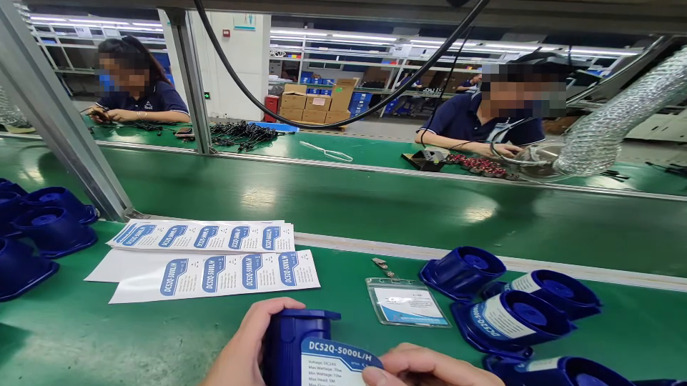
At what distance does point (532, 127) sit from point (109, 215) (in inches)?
67.84

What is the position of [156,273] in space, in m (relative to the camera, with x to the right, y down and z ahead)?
(-0.278, 0.164, 0.269)

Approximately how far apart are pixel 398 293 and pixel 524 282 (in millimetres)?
164

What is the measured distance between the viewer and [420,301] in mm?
374

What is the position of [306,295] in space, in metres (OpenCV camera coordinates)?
(-0.054, 0.199, 0.318)

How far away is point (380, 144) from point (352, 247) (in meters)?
0.824

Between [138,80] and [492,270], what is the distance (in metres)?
1.455

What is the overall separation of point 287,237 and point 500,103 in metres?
1.233

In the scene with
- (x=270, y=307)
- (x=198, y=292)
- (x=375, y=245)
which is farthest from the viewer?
(x=375, y=245)

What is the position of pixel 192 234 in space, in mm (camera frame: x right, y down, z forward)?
(-269, 100, 346)

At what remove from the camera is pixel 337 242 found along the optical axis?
0.446 m

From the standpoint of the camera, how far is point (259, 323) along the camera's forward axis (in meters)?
0.197

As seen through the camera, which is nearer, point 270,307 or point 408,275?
point 270,307

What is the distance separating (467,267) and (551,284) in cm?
10.1

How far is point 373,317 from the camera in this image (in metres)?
0.322

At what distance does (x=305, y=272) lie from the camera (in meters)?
0.346

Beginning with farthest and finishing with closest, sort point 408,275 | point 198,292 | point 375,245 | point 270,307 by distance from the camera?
point 375,245 > point 408,275 > point 198,292 > point 270,307

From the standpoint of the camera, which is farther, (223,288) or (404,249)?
(404,249)

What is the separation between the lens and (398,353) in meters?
0.206

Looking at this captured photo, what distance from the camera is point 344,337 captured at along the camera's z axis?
28.7 centimetres

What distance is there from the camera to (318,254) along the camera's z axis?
0.400 m

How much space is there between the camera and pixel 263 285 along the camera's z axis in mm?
309

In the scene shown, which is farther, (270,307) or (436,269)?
(436,269)
